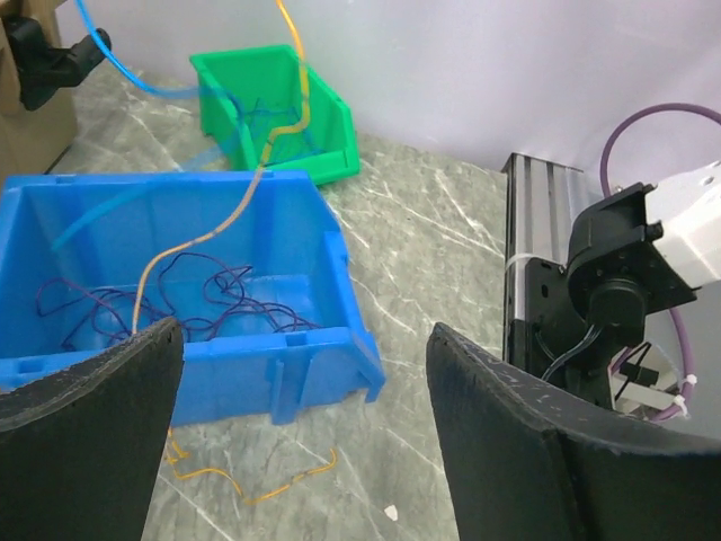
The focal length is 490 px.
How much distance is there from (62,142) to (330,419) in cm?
38.1

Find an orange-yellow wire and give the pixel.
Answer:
(238,213)

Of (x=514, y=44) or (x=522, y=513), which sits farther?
(x=514, y=44)

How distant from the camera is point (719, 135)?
57.7 centimetres

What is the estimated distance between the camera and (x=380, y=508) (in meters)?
0.33

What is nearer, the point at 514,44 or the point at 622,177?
the point at 514,44

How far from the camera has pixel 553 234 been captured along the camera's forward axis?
0.55m

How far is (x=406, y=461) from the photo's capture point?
35.4 cm

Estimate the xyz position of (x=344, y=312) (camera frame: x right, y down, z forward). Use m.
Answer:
(-0.013, 0.031, 0.362)

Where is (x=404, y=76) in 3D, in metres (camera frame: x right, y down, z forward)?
(0.053, -0.235, 0.593)

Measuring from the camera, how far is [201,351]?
25.3 centimetres

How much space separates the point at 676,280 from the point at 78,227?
1.335ft

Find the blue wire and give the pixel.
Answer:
[131,79]

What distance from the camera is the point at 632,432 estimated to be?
0.07 meters

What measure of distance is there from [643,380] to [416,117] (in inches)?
15.31

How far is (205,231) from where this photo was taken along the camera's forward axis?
0.37 m

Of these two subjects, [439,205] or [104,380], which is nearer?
[104,380]

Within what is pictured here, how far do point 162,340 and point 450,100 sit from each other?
55.4 centimetres

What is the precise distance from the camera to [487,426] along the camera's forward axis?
96mm
